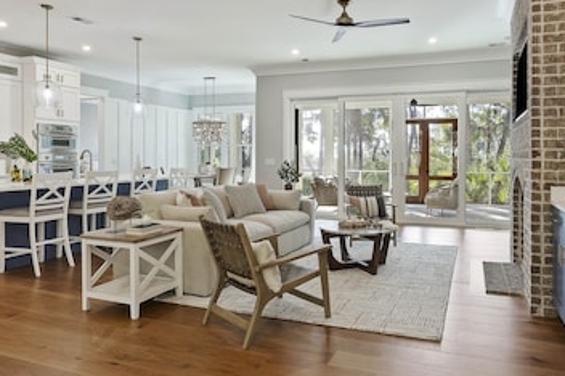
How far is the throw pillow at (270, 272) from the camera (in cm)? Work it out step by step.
Endpoints: (260, 241), (279, 291)
Actual size ~ 35.9 cm
Size in pixels = sqrt((279 - 260)**2 + (291 - 241)**2) = 53 px
Focal length ~ 450 px
Distance = focal length * actual size / size in pixels = 450 * 35.9 / 53 = 304.8 cm
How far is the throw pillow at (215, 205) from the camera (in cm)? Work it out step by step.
Endpoints: (206, 188), (226, 220)
Actual size ~ 38.0 cm
Size in pixels = sqrt((226 - 206)**2 + (220 - 188)**2) = 38 px
Distance = focal length * actual size / size in pixels = 450 * 38.0 / 38 = 450.0 cm
